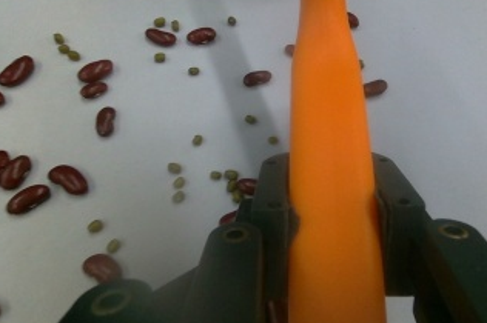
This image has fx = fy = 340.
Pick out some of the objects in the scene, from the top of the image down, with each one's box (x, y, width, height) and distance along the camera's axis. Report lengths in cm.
red kidney bean: [186, 28, 30, 17], 17.3 cm
red kidney bean: [145, 28, 31, 18], 16.8 cm
red kidney bean: [77, 60, 37, 23], 15.4 cm
red kidney bean: [244, 71, 29, 17], 16.9 cm
red kidney bean: [364, 80, 24, 18], 18.3 cm
red kidney bean: [80, 82, 28, 16], 15.1 cm
red kidney bean: [96, 106, 20, 31], 14.7 cm
red kidney bean: [48, 165, 40, 30], 13.3 cm
red kidney bean: [236, 178, 21, 17], 14.6 cm
red kidney bean: [6, 185, 45, 30], 12.7 cm
red kidney bean: [82, 254, 40, 29], 12.3 cm

